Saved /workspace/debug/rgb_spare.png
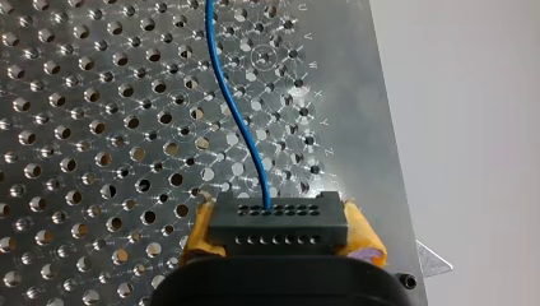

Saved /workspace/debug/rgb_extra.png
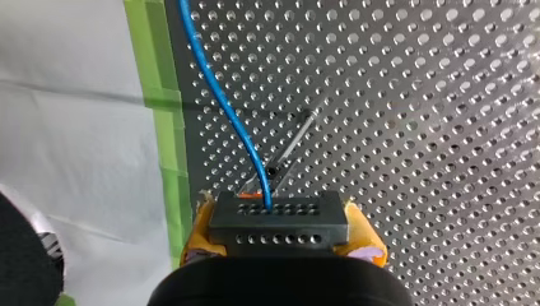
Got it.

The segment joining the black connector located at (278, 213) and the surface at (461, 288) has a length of 15.7 in.
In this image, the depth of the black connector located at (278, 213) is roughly 4.6 in.
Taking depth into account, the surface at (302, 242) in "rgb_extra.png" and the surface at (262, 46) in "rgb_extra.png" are 12.0 in apart.
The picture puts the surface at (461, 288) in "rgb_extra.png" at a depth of 17.0 in.
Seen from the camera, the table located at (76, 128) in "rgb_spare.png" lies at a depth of 9.2 in.
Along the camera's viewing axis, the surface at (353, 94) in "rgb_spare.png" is 10.5 in out.
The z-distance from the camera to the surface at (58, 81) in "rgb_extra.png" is 19.5 in.
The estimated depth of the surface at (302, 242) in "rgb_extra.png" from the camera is 4.4 in.
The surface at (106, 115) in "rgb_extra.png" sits 19.4 in from the camera.
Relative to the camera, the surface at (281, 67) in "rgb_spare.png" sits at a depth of 10.2 in.
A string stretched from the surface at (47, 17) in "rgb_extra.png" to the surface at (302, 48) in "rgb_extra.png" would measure 12.3 in.
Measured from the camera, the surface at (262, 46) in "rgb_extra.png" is 15.1 in away.
